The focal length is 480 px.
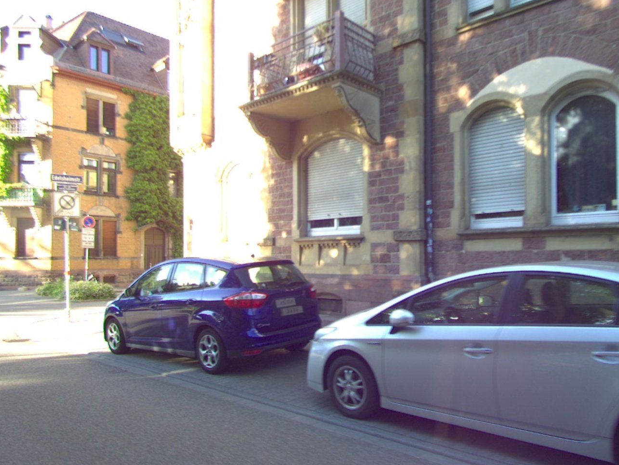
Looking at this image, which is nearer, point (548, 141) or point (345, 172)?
point (548, 141)

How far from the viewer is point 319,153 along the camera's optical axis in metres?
10.4

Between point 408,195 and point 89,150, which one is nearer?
point 408,195

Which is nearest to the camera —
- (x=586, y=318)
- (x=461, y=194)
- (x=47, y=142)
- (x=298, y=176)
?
(x=586, y=318)

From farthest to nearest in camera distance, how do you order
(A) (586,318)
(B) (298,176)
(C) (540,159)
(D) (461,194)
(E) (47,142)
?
(E) (47,142), (B) (298,176), (D) (461,194), (C) (540,159), (A) (586,318)

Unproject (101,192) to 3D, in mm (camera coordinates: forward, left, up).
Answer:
(28769, 11705, 2182)

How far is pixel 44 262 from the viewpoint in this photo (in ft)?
88.4

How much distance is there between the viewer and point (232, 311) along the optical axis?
251 inches

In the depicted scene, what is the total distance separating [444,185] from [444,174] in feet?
0.57

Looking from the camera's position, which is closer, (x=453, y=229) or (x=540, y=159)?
(x=540, y=159)

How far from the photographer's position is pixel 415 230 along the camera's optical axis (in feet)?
27.1

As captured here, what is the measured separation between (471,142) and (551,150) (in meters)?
1.41

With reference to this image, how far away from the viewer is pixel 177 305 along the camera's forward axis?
23.7 ft

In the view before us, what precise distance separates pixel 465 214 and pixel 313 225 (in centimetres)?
373

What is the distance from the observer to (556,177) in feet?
23.3

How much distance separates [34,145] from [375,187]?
23638 millimetres

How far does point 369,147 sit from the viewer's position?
910 centimetres

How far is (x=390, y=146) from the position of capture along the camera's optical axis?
8.77 metres

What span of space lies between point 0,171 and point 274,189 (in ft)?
72.2

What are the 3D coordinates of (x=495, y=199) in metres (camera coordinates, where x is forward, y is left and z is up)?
(7.75, -3.09, 0.54)

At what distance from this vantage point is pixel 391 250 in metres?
8.68

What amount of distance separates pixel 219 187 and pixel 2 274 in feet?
64.6

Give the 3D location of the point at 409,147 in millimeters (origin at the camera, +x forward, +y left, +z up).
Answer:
(8441, -1786, 1452)
